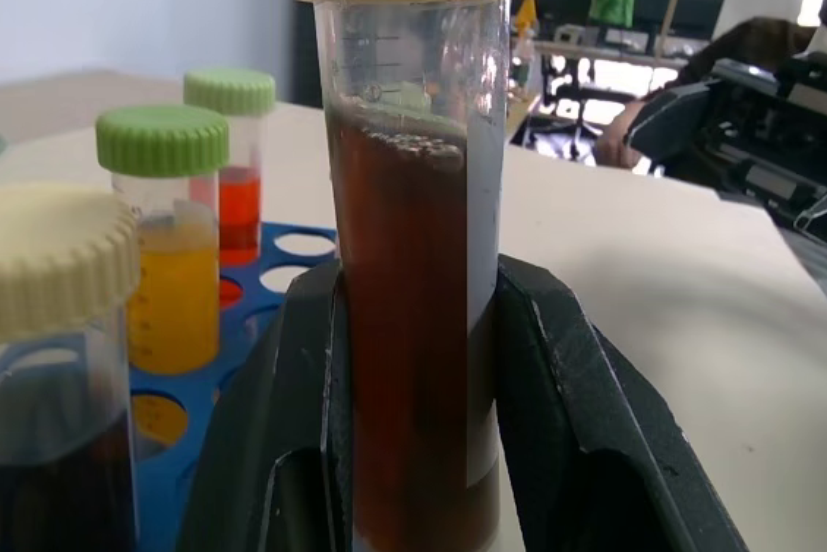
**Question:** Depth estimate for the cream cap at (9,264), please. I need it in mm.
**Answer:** 80 millimetres

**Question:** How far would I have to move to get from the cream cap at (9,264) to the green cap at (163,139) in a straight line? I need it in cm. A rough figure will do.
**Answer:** 7 centimetres

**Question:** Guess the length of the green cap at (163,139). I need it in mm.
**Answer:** 32 millimetres

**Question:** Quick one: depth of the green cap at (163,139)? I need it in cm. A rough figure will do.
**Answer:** 14 centimetres

